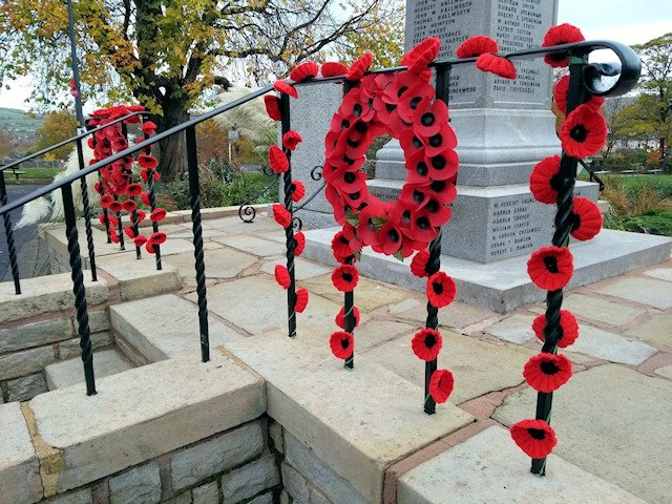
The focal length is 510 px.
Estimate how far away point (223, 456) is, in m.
1.99
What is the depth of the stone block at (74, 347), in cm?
333.3
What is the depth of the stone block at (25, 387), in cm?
325.0
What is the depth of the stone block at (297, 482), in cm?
208.0
